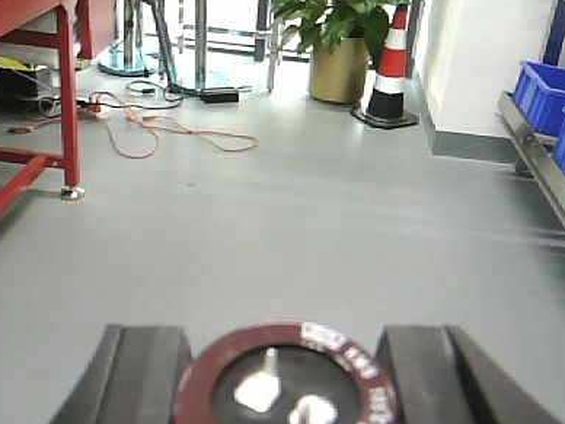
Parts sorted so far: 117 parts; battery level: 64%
which is nearer, the point at column 277, row 82 or the point @ column 286, row 415 The point @ column 286, row 415.
I'd like to know which is nearer the camera: the point at column 159, row 26 or the point at column 134, row 287. The point at column 134, row 287.
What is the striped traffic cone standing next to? The traffic cone is next to a potted plant in a gold-coloured pot.
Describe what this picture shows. A smooth grey floor stretches away from a gripper holding a dark maroon round object, with a red metal frame, an orange cord, a potted plant, a traffic cone and blue bins in the background.
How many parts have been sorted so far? 117 parts
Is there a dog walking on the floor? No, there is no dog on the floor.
Please report the distance between the lens and the point at column 13, row 99. Report lengths in metres. 2.89 m.
